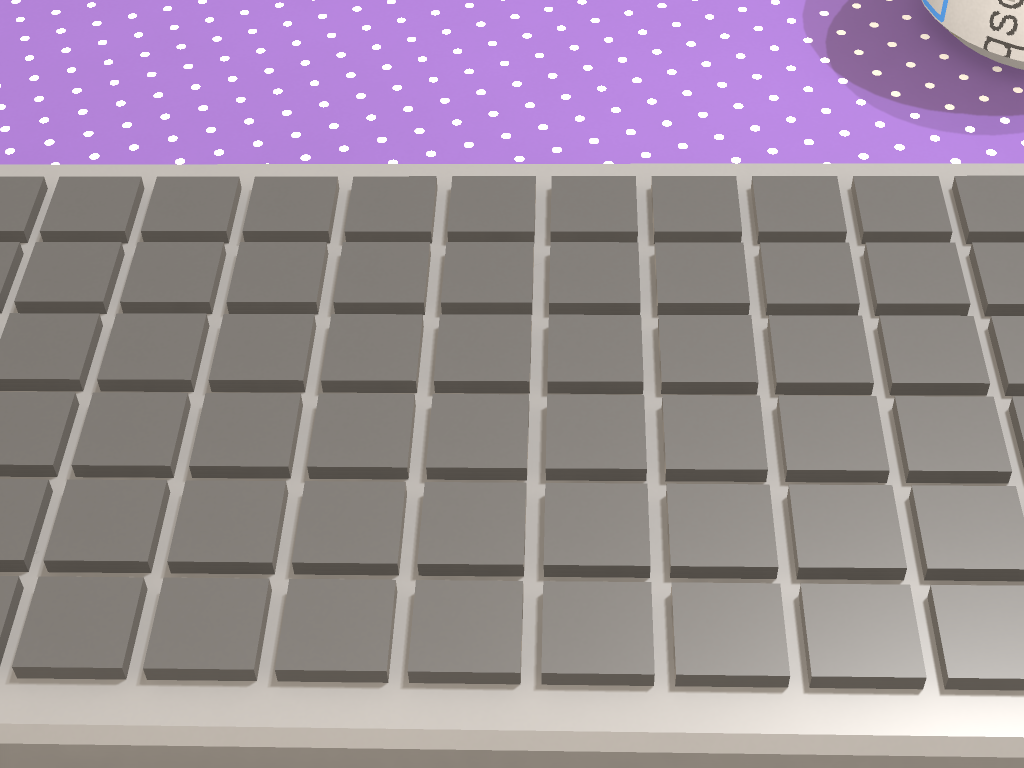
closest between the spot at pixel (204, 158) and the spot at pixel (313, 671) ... spot at pixel (313, 671)
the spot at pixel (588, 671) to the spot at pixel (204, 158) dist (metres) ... 0.161
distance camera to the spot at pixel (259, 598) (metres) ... 0.230
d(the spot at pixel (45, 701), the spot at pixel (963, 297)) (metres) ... 0.165
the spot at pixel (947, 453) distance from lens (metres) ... 0.246
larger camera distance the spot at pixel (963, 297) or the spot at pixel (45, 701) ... spot at pixel (963, 297)
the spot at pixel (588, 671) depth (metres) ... 0.220
